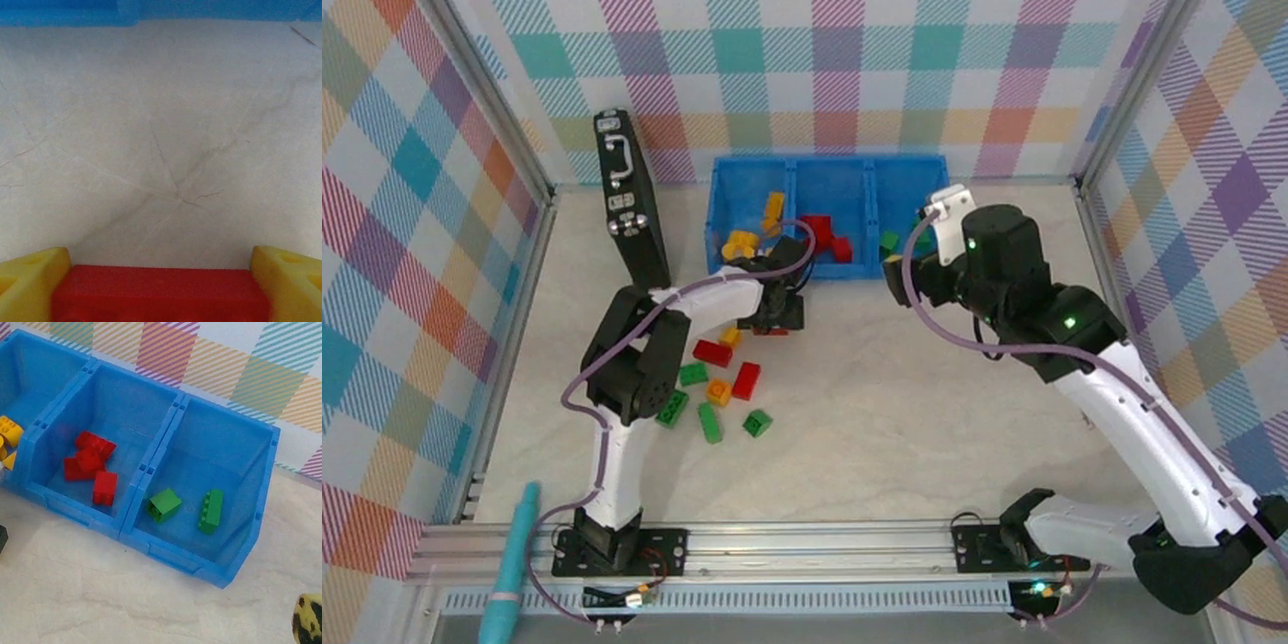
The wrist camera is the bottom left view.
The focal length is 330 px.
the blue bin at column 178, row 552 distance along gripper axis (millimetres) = 274
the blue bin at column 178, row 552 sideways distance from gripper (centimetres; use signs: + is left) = -6.7
